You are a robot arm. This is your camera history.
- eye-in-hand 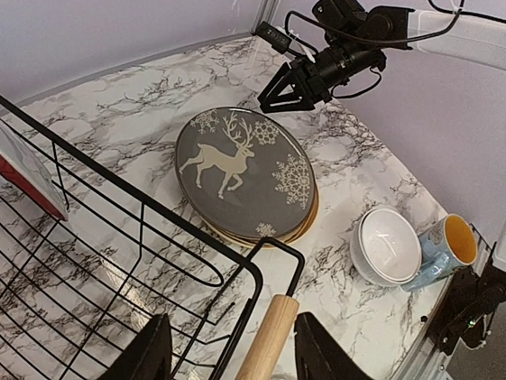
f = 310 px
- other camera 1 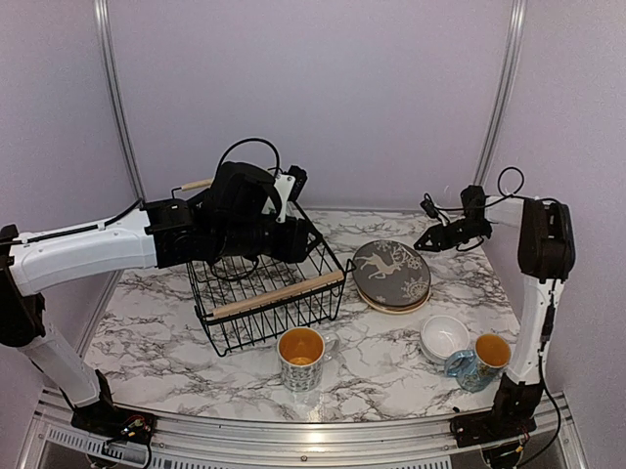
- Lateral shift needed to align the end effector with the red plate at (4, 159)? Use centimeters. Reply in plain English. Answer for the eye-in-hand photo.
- 18 centimetres left, roughly.
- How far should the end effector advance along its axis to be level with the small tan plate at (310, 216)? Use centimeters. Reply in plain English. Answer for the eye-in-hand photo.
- Approximately 29 centimetres.
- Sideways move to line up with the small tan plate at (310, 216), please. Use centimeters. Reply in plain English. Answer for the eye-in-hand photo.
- Probably 11 centimetres right.
